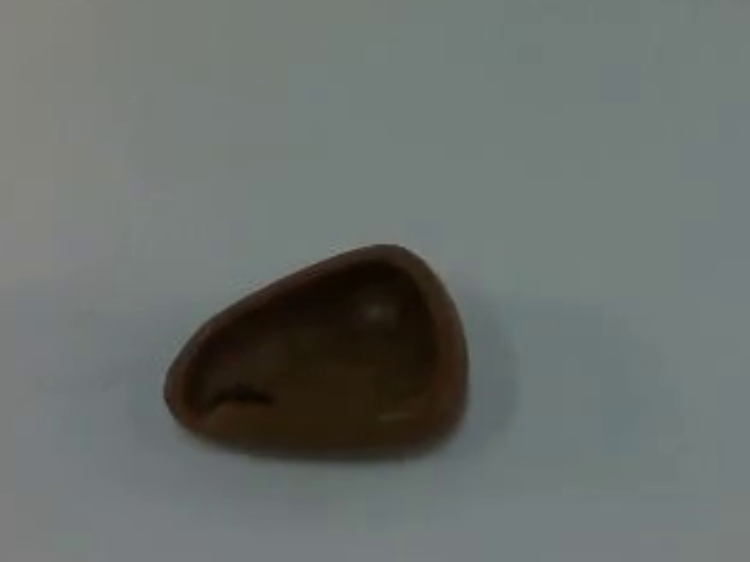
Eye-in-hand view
Compute the depth of the thing near column 326, row 355 in camera coordinates. Around 47.5 centimeters.
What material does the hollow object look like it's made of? Nutshell or wood, it seems
How long is the thing near column 326, row 355, measured along its longest visible side? Around 9.1 centimeters.
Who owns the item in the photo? Can't tell from the photo
will need to grip the thing near column 326, row 355, how wide is it Around 6.5 centimeters.
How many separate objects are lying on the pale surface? Just one
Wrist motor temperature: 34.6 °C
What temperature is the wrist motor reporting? 34.6 °C
